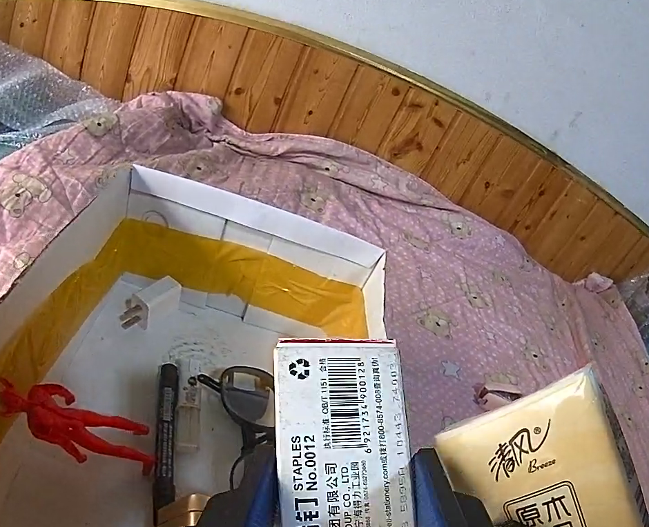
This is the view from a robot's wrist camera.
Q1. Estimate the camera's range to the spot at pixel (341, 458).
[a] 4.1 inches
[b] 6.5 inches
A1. a

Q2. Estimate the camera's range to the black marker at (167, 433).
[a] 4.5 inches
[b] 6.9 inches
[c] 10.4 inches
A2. c

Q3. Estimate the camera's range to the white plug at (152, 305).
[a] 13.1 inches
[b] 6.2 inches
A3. a

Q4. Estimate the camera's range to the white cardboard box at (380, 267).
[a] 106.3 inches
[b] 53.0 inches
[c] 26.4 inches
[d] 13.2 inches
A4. d

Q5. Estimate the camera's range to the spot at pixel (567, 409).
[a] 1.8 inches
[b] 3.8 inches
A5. b

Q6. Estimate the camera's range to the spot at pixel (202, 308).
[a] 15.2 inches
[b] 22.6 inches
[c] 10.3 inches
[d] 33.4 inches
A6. a

